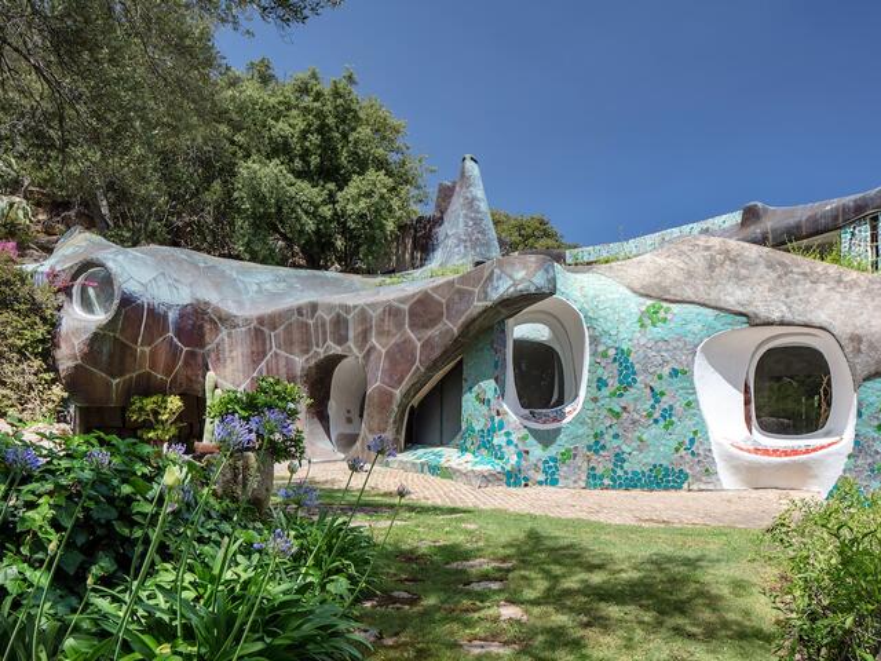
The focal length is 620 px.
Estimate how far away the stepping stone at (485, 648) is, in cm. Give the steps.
Edges: (461, 647), (517, 647)
Physical size ≈ 30.6 cm
Size in pixels = 517 - 461 = 56 px
Depth = focal length · physical size / size in pixels = 620 · 30.6 / 56 = 338.8 cm
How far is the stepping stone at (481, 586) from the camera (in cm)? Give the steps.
Edges: (463, 587), (504, 585)
Physical size ≈ 29.4 cm
Size in pixels = √((504 - 463)² + (587 - 585)²) = 41 px
Depth = focal length · physical size / size in pixels = 620 · 29.4 / 41 = 444.6 cm
